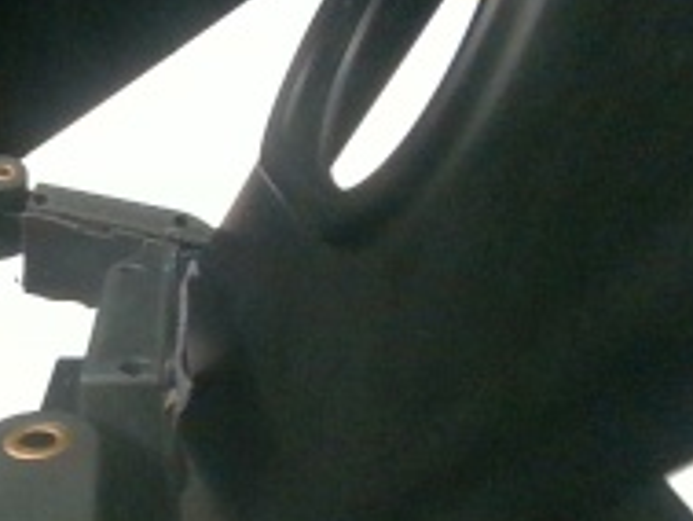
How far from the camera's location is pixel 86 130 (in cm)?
48.2

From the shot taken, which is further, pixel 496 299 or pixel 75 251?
pixel 75 251

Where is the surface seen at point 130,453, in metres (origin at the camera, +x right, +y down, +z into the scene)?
(-0.020, 0.018, 0.072)

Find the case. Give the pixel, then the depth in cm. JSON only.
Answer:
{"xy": [592, 254], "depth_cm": 5.6}

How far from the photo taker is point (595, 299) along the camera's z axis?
5.5 cm

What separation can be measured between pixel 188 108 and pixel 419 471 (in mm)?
437

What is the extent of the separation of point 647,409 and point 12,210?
117 millimetres

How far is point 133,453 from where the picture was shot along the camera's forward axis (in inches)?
2.85

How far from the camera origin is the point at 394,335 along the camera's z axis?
0.07 m

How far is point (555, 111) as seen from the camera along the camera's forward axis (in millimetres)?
58

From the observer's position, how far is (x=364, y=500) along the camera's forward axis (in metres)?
0.07

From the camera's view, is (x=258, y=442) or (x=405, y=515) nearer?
(x=405, y=515)

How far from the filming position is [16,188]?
139 millimetres

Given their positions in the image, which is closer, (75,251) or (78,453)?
(78,453)

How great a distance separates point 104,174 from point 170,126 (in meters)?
0.05

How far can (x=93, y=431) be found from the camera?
67 millimetres

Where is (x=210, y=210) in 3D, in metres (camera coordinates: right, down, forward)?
(-0.070, -0.025, 0.404)

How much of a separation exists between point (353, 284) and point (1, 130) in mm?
1099
